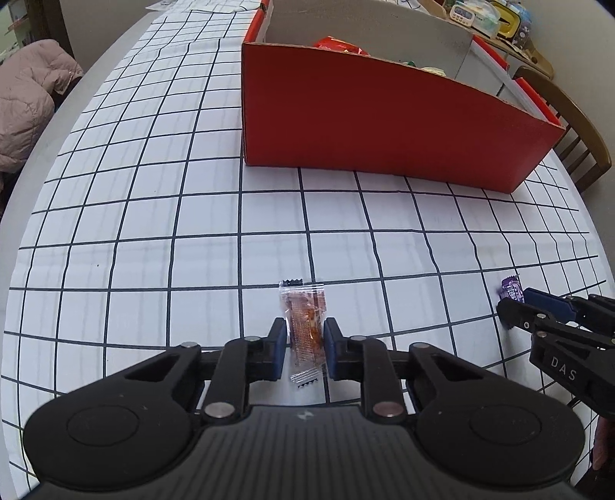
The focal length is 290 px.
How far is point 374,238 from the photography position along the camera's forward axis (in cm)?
20.6

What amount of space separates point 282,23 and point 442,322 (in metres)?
0.358

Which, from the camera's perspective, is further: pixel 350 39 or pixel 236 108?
pixel 350 39

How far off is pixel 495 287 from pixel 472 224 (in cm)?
6.1

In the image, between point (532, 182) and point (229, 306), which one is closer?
point (229, 306)

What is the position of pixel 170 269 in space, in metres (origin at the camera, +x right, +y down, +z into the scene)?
(-0.089, 0.009, 0.177)

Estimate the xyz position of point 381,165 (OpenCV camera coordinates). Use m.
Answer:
(0.064, -0.076, 0.226)

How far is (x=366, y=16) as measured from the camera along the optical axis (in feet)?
0.832

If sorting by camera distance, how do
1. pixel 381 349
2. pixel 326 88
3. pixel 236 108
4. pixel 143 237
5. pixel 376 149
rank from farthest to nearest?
pixel 236 108 → pixel 376 149 → pixel 143 237 → pixel 326 88 → pixel 381 349

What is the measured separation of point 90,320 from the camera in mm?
153

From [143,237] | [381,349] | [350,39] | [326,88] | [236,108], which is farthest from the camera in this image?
[350,39]

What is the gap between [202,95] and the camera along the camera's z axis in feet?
0.870

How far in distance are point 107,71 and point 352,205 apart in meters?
0.424

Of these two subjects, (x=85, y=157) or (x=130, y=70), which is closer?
(x=85, y=157)

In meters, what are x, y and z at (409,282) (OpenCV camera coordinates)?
(0.075, 0.019, 0.194)

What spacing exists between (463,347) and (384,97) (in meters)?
0.179

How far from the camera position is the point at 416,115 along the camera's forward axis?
0.562 feet

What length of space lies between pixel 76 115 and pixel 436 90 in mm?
390

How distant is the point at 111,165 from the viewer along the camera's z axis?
212 millimetres

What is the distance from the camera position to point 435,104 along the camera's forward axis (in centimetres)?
15.9

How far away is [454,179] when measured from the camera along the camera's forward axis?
0.782 ft

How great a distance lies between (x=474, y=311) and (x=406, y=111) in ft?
0.507

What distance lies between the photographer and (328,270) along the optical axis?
0.625 ft
